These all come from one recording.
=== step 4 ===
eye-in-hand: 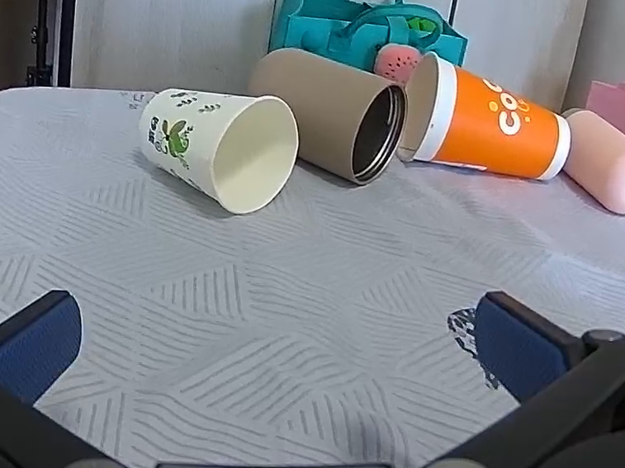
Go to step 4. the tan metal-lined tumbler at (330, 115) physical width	0.07 meters
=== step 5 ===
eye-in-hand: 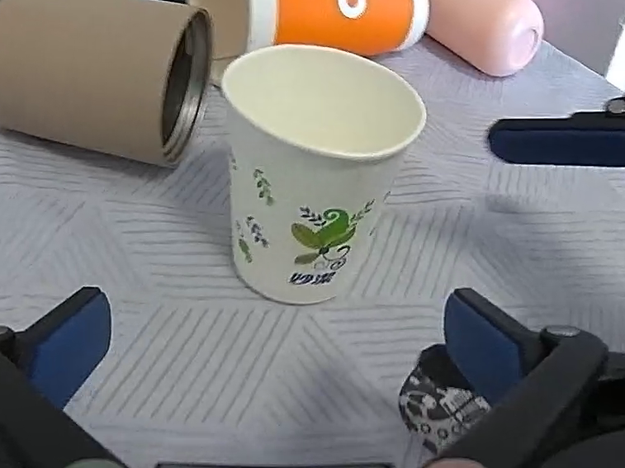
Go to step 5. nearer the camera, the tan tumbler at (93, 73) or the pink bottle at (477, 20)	the tan tumbler
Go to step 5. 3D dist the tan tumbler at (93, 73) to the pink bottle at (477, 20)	0.25 meters
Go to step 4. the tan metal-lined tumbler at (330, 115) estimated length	0.12 meters
